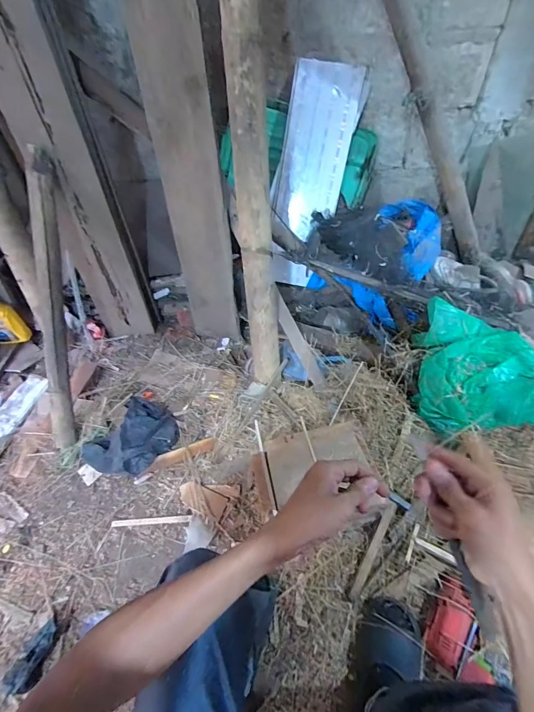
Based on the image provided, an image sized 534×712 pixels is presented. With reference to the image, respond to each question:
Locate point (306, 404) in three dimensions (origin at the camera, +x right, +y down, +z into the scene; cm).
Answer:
(10.4, 12.9, 93.1)

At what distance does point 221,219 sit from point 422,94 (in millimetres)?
679

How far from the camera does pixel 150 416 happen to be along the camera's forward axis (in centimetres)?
103.5

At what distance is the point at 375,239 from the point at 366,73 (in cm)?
53.1

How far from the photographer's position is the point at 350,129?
1.149 meters

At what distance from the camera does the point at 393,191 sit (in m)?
1.368

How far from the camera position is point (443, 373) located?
0.903 meters

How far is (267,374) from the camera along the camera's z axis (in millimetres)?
1049

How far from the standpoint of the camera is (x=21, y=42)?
82.3 cm

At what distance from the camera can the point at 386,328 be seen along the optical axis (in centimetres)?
109.1

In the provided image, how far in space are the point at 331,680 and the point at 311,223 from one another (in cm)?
124.0

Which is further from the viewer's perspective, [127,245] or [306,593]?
[127,245]

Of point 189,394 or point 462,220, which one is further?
point 462,220

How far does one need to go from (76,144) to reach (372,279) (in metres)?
0.895

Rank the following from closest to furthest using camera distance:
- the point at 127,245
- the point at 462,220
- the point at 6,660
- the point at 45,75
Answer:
the point at 6,660 < the point at 45,75 < the point at 127,245 < the point at 462,220

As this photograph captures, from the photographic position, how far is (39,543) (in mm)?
868

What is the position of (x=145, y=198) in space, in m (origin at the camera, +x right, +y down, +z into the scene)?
(-0.465, -0.606, 1.345)

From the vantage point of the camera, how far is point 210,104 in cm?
85.5

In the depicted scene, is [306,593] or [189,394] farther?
[189,394]

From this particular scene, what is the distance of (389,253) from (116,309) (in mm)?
956

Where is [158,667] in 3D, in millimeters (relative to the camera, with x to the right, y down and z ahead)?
(-96, 276, 310)

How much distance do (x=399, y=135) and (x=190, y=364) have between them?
1.094 m

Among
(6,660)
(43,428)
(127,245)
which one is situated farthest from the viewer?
(127,245)
